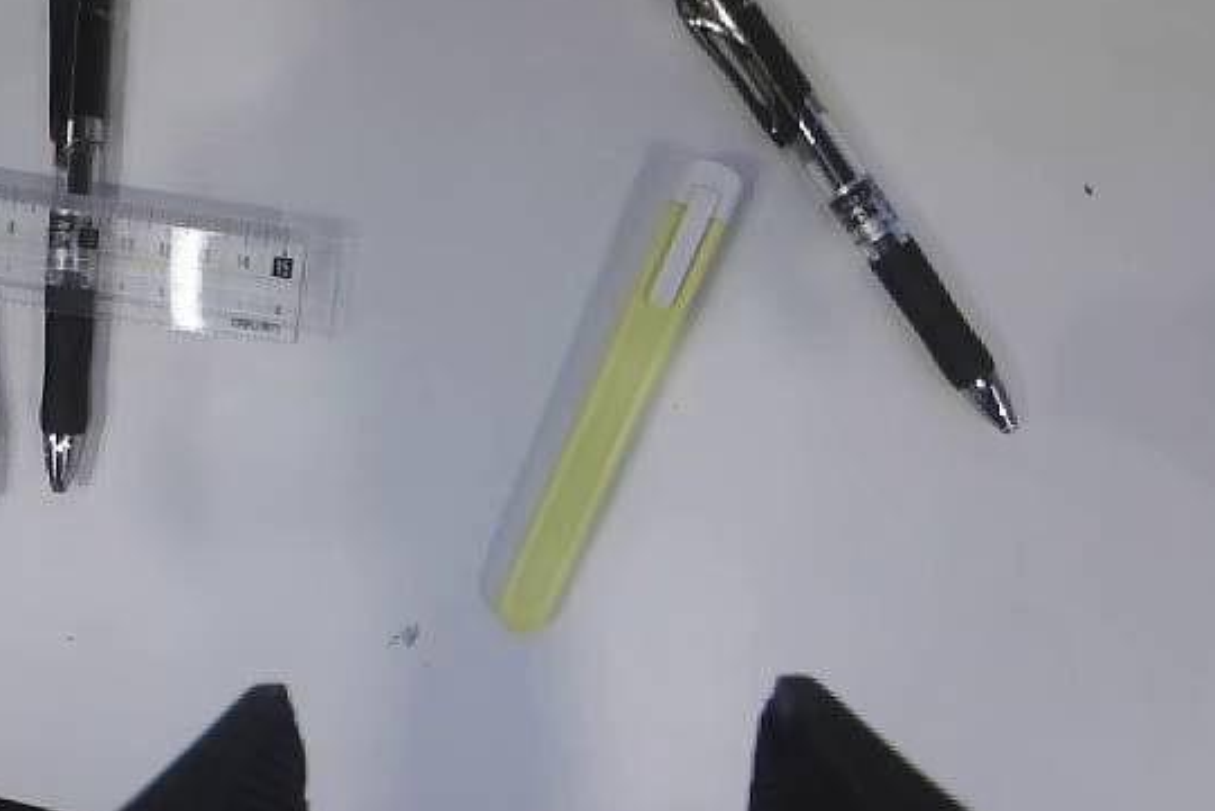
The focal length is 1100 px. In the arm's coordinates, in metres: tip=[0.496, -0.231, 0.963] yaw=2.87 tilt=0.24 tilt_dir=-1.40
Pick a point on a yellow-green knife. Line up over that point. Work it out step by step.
Yellow-green knife: at (618, 412)
Spot straight below the gripper: (571, 443)
Error right in the image ≈ 0.012 m
Error up in the image ≈ 0.009 m
Image right, in the arm's axes = (cos(yaw), sin(yaw)) = (cos(2.87), sin(2.87)) = (-0.963, 0.268)
Image up, in the arm's axes = (-sin(yaw), cos(yaw)) = (-0.268, -0.963)
Move = error right * image right + error up * image up = 0.012 * (-0.963, 0.268) + 0.009 * (-0.268, -0.963) = (-0.014, -0.005) m
New position = tip + move = (0.496, -0.231) + (-0.014, -0.005) = (0.482, -0.236) m
Length of the move = sqrt((-0.014)^2 + (-0.005)^2) = 0.015 m
Lined up to begin with (within 0.02 m)? 0.015 < 0.02, so yes
